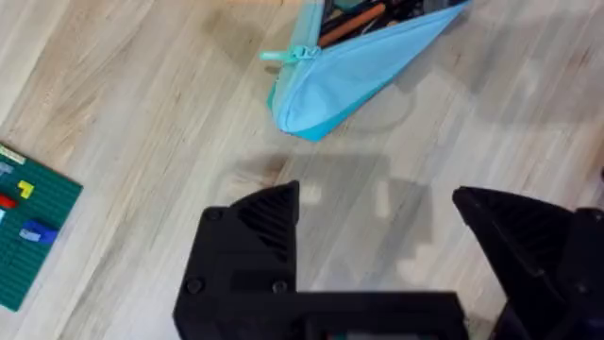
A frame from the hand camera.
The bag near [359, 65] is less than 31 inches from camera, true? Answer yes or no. yes
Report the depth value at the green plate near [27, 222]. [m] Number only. 0.382
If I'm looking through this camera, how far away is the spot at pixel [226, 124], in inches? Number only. 15.6
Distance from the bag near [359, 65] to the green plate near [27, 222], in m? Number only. 0.395
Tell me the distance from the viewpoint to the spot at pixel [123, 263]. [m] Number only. 0.386
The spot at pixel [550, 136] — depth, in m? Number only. 0.390
